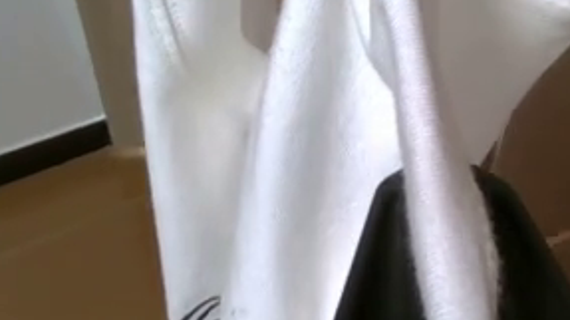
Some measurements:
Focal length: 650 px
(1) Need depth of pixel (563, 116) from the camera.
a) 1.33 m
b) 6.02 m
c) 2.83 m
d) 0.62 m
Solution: d
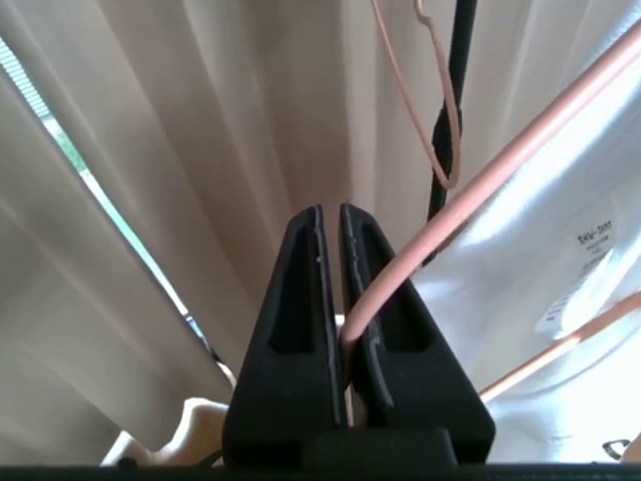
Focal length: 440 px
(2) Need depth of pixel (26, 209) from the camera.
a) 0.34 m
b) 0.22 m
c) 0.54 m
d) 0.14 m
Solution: c
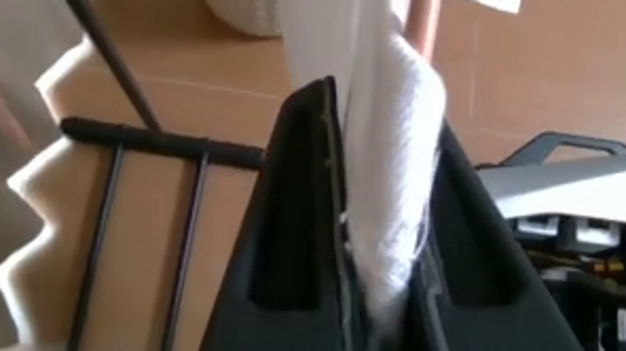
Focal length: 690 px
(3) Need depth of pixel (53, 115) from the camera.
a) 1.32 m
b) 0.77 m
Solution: a
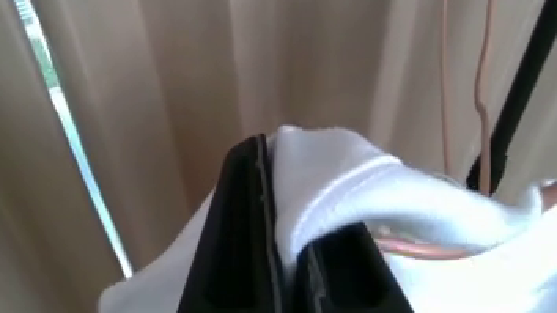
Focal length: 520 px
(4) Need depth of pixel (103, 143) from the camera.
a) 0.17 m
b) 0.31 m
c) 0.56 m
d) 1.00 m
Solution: c
